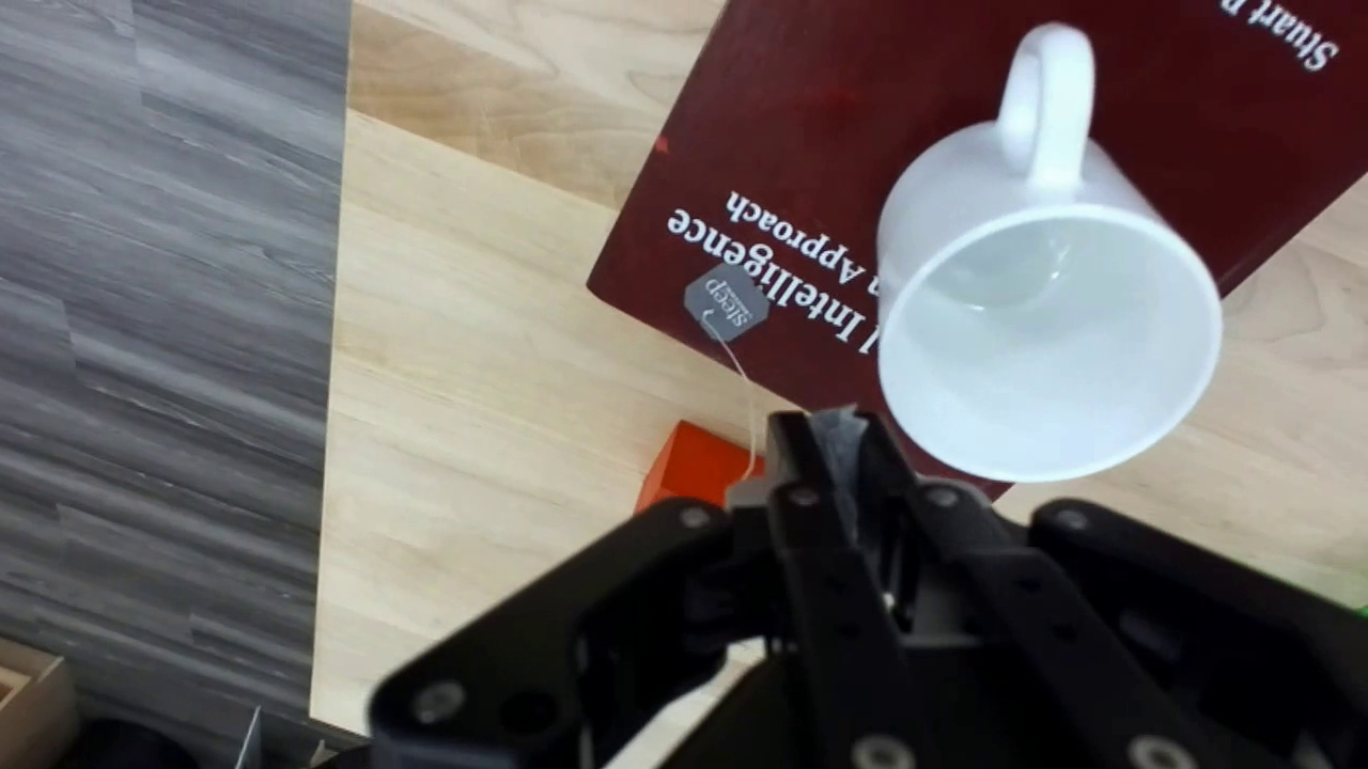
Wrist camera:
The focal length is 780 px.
### What's the camera depth reading for the mug?
Roughly 243 millimetres.

### From this photo, how wide is the grey tag?
My estimate is 26 millimetres.

### How far is the grey tag from where the picture was taken?
It's roughly 299 millimetres from the lens.

### What distance is there between the grey tag at (727, 302) and the mug at (1053, 352)?
I get 115 millimetres.

